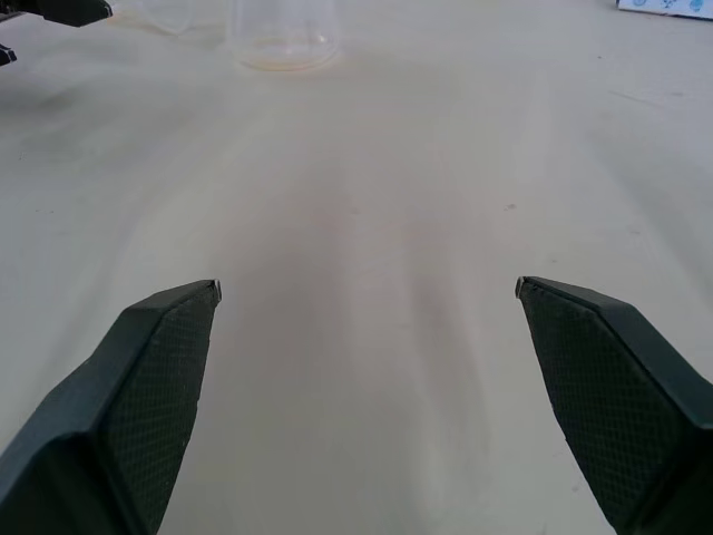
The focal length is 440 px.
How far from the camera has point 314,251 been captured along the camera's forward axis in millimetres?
195

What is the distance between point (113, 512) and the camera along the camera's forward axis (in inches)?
2.37

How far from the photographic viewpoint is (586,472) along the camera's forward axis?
0.243 ft

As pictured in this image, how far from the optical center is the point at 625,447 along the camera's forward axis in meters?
0.07

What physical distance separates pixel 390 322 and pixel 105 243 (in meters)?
0.13

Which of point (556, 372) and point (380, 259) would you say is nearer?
point (556, 372)

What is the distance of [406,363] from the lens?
156mm

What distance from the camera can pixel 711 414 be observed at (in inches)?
2.20

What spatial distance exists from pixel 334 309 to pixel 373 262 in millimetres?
31

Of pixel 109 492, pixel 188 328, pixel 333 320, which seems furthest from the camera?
pixel 333 320

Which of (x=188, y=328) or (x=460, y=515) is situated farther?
(x=460, y=515)

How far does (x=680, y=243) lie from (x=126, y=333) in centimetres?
23.4

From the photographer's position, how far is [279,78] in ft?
1.06

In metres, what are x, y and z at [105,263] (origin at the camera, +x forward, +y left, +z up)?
(0.190, 0.106, 0.002)

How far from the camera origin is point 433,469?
0.427ft

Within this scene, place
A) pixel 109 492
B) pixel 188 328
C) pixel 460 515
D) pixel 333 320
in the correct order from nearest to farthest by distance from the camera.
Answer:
pixel 109 492
pixel 188 328
pixel 460 515
pixel 333 320

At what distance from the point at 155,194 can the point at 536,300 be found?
0.639ft

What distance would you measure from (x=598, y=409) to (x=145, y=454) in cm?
7.1

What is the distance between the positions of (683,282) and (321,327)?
0.512 feet

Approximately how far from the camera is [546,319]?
0.09 m

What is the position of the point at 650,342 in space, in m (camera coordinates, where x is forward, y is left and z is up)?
(0.067, -0.046, -0.012)

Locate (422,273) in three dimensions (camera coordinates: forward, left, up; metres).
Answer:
(0.187, -0.031, -0.003)

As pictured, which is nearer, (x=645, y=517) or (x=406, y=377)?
(x=645, y=517)
